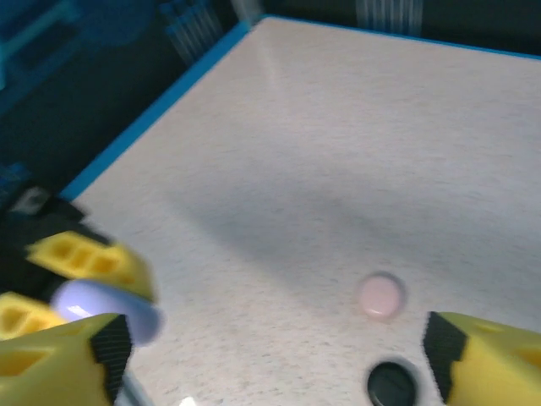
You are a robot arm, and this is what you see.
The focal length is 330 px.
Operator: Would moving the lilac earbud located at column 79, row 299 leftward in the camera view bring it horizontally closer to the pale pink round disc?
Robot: No.
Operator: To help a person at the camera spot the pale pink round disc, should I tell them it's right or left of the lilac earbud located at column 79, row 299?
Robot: Right.
